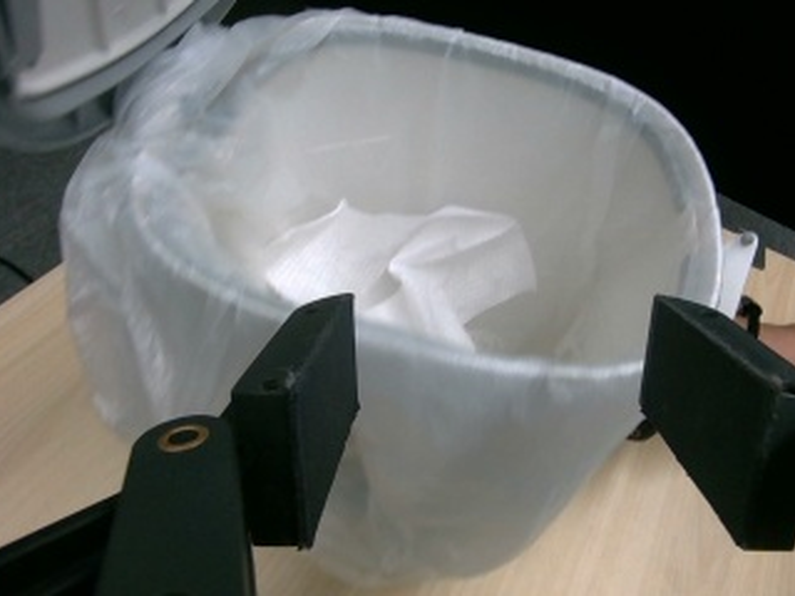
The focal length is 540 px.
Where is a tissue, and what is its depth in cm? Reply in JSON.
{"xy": [413, 266], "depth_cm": 29.4}
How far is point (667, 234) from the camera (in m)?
0.228
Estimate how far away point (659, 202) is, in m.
0.240
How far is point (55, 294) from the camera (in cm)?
41.5
